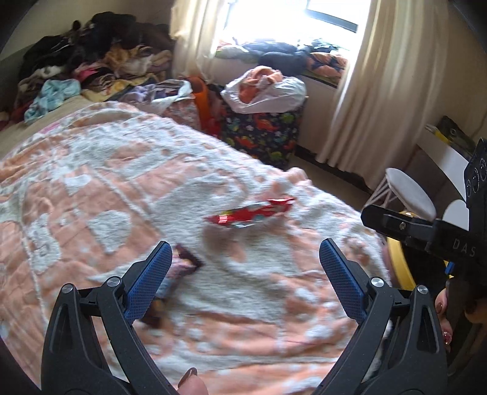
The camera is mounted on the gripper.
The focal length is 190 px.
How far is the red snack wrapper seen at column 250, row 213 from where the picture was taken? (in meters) 0.209 m.
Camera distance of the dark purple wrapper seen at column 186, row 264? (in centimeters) 15.1 cm.
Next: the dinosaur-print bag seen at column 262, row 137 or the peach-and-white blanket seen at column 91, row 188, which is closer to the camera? The peach-and-white blanket.
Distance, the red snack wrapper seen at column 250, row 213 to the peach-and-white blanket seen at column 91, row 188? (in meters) 0.214 m.
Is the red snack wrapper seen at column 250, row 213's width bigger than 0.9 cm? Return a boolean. True
